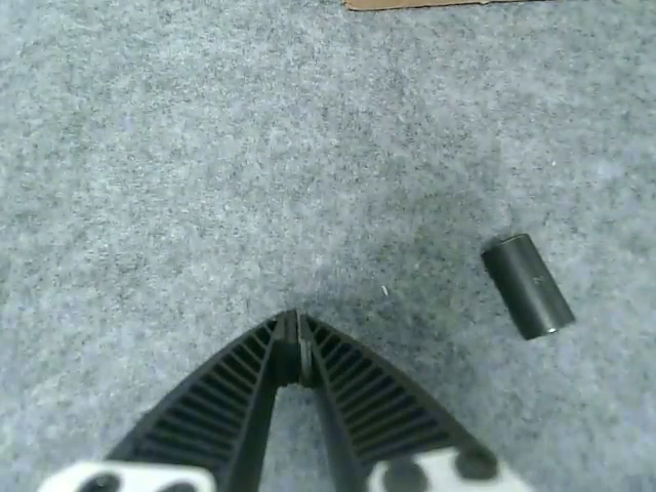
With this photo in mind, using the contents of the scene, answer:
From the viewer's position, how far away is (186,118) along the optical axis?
0.172 metres

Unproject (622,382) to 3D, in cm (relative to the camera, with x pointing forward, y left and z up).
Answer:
(16.4, -10.7, -5.0)

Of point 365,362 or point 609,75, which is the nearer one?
point 365,362

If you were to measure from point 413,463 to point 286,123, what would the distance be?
0.130 meters

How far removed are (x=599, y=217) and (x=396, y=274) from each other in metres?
0.080

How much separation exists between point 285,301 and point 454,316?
6.0 cm

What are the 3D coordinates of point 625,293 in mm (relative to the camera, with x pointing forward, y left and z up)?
(170, -112, -19)

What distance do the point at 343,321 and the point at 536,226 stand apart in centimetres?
7.9

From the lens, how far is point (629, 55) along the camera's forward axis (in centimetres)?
18.9

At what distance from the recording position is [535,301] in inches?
6.06

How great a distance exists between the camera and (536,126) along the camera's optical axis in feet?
0.589

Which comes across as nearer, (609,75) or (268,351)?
(268,351)

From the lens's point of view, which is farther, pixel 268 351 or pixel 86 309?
pixel 86 309

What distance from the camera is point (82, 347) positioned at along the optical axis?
0.156m

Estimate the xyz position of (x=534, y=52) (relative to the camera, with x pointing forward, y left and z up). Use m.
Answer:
(0.185, -0.086, 0.074)

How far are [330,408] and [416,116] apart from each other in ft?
0.395

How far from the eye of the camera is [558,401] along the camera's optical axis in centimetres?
16.1

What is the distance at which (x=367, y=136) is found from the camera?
0.573 ft

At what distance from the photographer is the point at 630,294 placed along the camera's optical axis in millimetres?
170

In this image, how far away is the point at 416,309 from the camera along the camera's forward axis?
0.164 metres
